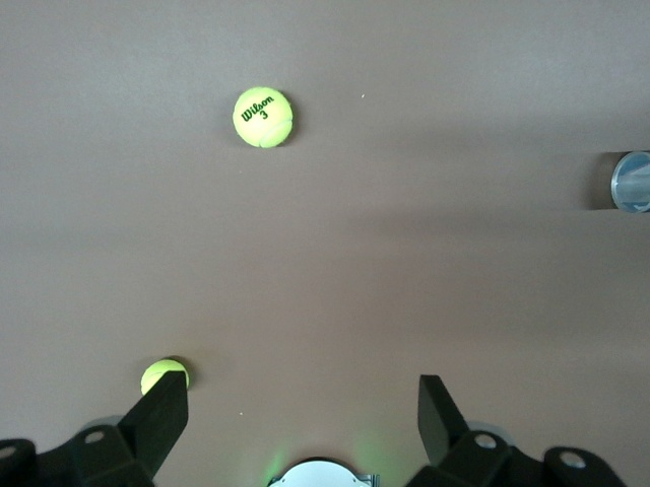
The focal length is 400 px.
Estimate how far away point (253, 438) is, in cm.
67.3
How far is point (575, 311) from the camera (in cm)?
58.5
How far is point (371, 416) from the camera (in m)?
0.65
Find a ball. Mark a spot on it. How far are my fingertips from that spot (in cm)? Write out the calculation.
Where the fingertips would meet: pixel (303, 396), depth ≈ 16.4 cm
Ball: pixel (262, 116), depth ≈ 43.6 cm
Ahead = object depth − fingertip depth = 43.6 − 16.4 = 27.2 cm
Right of the fingertips ≈ -6.3 cm
Down from the fingertips ≈ -20.9 cm
Total distance = √(ahead² + right² + down²) = √(27.2² + (-6.3)² + (-20.9)²) = 34.9 cm
